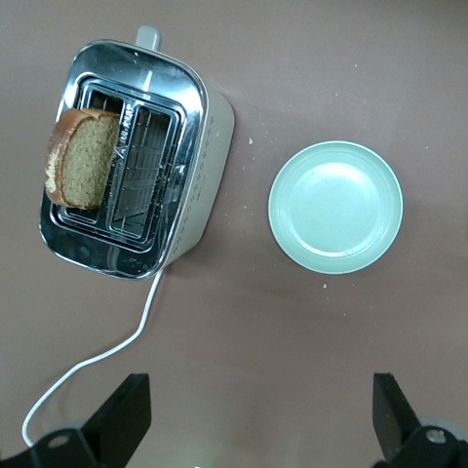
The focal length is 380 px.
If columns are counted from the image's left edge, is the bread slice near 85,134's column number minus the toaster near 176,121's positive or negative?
negative
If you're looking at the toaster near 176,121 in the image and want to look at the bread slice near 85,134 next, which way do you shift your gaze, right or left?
left
